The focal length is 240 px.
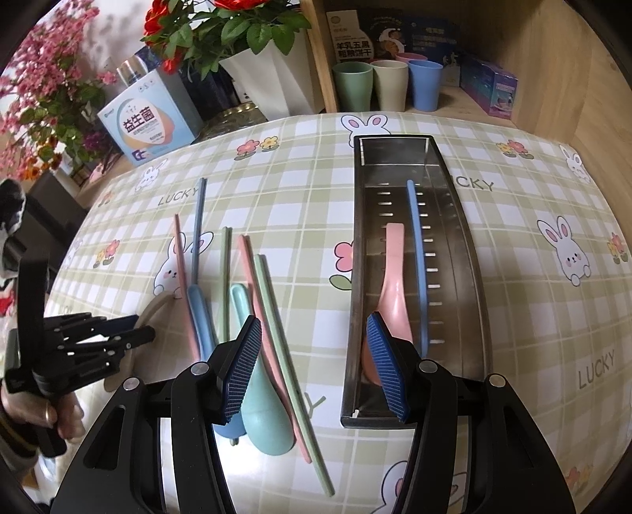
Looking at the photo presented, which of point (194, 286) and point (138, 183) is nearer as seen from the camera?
point (194, 286)

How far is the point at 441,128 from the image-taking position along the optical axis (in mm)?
311

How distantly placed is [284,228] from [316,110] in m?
0.31

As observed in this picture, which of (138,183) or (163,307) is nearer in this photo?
(163,307)

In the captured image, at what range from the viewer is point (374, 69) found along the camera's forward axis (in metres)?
0.33

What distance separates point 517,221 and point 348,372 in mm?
247

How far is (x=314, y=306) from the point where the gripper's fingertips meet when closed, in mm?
77

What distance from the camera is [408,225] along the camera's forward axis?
22.9cm

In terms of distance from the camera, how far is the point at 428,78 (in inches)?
12.64

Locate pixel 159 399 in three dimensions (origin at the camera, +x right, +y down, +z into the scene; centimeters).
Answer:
(-5.1, 4.6, 6.0)

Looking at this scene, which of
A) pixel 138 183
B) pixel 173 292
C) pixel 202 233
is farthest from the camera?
pixel 138 183

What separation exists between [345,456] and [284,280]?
16.2 cm

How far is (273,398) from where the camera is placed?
157 millimetres

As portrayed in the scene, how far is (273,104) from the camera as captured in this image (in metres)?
0.38

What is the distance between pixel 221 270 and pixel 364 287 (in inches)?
5.91

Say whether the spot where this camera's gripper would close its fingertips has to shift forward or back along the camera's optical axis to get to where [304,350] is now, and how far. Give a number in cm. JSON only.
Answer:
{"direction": "forward", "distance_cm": 5.8}

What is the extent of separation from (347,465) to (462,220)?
8.34 inches

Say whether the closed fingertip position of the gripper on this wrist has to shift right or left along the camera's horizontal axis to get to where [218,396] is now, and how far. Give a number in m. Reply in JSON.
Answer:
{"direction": "left", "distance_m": 0.031}

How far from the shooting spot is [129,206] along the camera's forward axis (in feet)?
1.28

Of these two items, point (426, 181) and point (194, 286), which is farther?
point (426, 181)

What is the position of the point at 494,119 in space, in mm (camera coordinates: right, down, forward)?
(400, -312, 351)

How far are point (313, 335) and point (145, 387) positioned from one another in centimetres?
14.5

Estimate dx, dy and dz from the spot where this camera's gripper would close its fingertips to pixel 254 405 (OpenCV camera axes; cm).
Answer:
(-4.3, 6.7, 2.4)

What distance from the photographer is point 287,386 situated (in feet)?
0.57

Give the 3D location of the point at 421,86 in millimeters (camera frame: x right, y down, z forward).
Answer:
(210, -338, 343)

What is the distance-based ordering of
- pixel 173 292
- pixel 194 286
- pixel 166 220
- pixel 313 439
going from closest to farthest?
pixel 313 439 < pixel 194 286 < pixel 173 292 < pixel 166 220

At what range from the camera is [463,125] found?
0.31m
